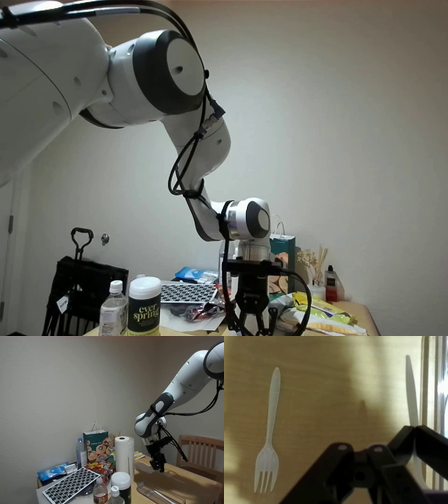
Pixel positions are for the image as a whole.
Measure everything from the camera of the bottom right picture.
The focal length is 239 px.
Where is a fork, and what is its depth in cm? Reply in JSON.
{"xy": [268, 453], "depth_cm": 28.9}
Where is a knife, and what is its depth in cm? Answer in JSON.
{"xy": [412, 396], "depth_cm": 28.7}
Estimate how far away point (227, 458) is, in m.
0.290
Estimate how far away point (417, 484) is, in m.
0.093
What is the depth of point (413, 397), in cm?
28.7
